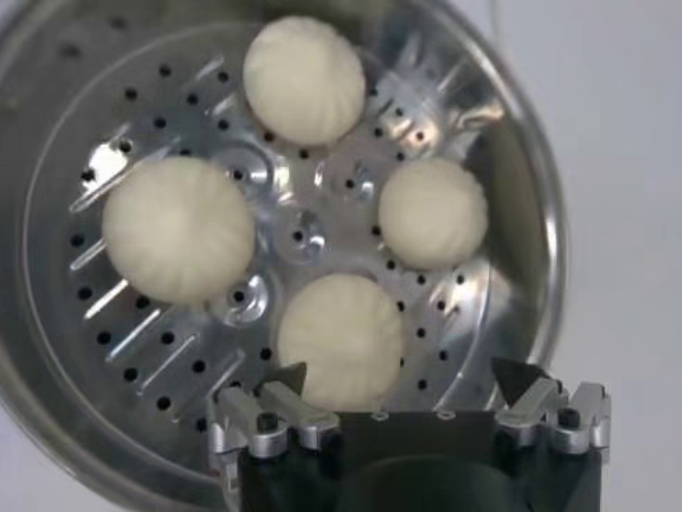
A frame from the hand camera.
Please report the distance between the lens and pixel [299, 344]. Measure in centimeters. 25.1 cm
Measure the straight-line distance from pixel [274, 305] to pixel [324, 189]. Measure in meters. 0.081 m
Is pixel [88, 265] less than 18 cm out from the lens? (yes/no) no
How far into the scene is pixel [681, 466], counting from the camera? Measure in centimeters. 33.7 cm
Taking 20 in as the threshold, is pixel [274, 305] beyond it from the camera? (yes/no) no
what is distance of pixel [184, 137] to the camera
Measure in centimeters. 28.3 cm
